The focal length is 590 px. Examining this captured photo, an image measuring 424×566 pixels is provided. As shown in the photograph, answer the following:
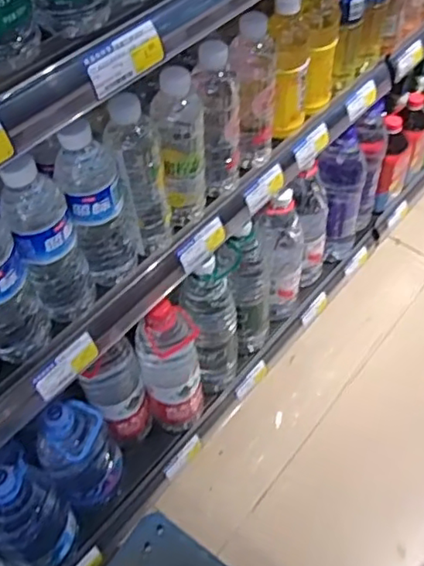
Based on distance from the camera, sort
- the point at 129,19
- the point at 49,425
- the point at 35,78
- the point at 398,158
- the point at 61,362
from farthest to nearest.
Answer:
the point at 398,158, the point at 49,425, the point at 61,362, the point at 129,19, the point at 35,78

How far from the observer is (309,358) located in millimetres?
1330

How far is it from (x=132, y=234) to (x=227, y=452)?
63.9 cm

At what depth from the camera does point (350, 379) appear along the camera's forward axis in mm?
1312

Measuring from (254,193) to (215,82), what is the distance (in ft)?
0.661

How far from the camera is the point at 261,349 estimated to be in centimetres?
111.0

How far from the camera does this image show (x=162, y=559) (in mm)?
950

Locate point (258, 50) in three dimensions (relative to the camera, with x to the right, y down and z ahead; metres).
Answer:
(0.055, -0.275, 0.661)

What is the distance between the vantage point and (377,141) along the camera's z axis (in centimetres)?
110.0

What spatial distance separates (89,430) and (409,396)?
74.0 centimetres

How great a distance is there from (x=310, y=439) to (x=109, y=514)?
17.99 inches

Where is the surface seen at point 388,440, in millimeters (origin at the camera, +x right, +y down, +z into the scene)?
(346, 297, 1261)

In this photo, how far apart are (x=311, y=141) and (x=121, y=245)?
34.5 centimetres

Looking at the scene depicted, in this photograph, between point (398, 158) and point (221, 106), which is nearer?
point (221, 106)

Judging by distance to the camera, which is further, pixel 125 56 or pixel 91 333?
pixel 91 333

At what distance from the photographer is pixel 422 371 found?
131.6 cm

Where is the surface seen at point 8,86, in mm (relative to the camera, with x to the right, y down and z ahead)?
(-152, -147, 414)

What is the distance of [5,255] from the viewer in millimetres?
540

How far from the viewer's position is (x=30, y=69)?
42.0cm

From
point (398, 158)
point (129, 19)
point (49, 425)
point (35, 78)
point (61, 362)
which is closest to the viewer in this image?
point (35, 78)

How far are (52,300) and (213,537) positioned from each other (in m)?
0.615

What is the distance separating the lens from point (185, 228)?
74.8 cm

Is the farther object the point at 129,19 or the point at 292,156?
the point at 292,156
